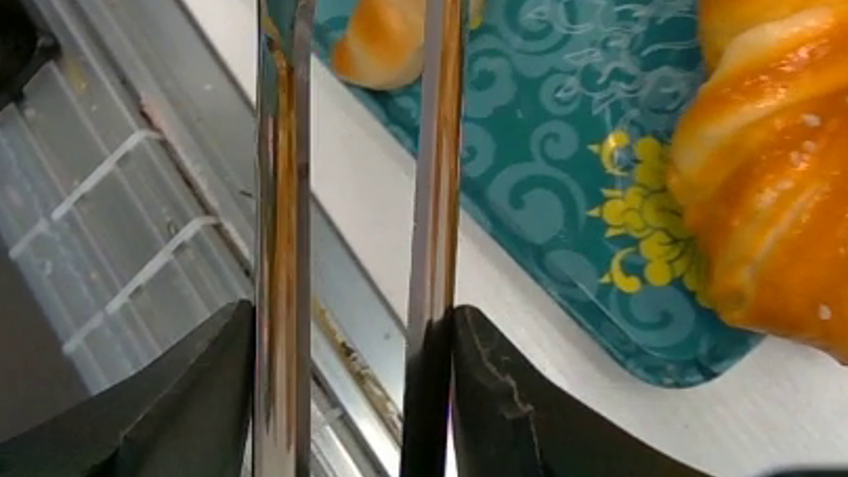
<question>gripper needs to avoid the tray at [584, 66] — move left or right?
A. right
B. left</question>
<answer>B</answer>
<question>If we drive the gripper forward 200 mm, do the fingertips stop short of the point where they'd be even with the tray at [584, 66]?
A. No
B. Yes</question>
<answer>A</answer>
